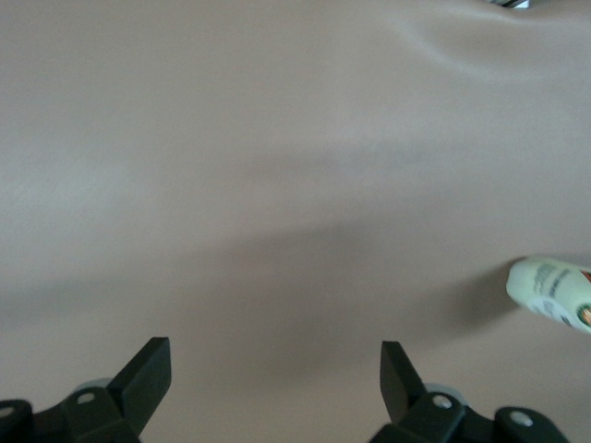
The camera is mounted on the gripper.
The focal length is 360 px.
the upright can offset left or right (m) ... right 0.314
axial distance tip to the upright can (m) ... 0.259
